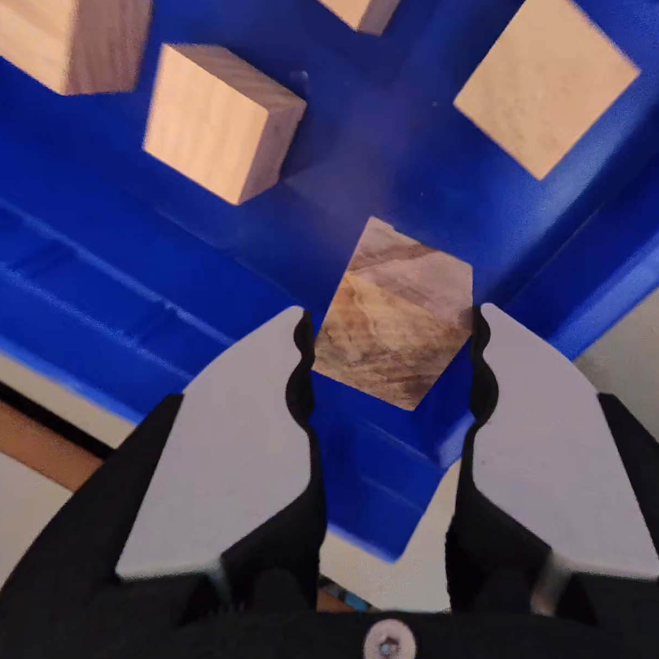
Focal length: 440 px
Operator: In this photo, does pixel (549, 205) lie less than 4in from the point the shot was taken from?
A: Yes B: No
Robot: B
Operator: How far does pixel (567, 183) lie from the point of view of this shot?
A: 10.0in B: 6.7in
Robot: B
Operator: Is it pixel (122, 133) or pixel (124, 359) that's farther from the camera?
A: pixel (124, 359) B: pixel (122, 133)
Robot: B
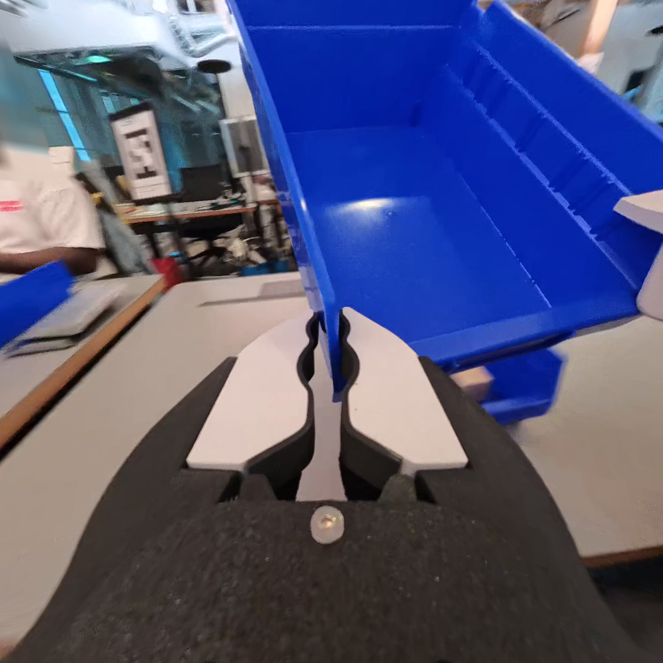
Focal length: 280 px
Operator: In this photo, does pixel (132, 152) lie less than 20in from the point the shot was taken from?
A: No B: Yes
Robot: A
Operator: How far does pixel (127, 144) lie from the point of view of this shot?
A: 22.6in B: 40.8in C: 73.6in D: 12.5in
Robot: B
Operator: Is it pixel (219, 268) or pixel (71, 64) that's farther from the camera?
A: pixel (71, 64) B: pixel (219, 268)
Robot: A
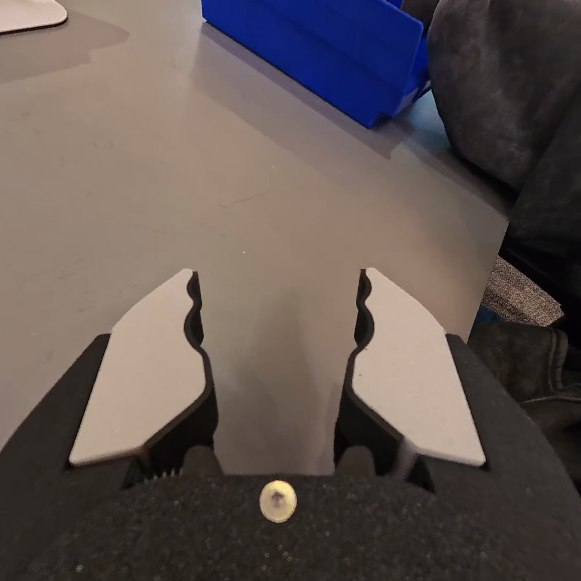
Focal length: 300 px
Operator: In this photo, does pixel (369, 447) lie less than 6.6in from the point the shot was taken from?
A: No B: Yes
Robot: B
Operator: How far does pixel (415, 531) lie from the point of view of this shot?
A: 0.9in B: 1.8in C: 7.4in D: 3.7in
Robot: B
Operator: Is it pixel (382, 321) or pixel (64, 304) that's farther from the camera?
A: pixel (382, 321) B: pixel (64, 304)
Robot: B
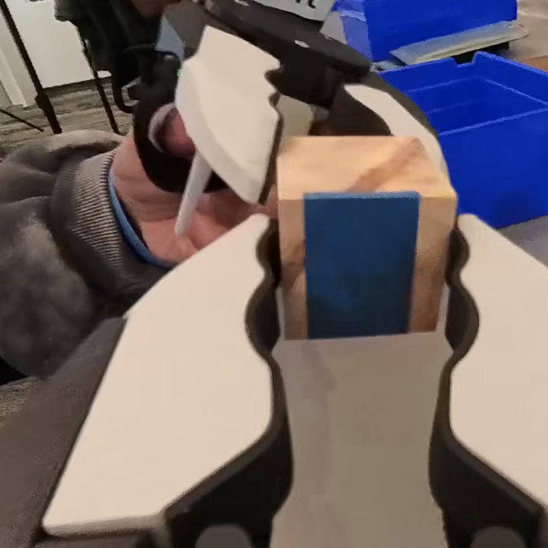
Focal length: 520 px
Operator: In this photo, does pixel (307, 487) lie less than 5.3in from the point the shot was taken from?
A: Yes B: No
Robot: B
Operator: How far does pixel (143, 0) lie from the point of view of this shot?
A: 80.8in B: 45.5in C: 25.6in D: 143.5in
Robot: A
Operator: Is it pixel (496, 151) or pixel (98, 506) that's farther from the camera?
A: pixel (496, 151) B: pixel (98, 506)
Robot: A
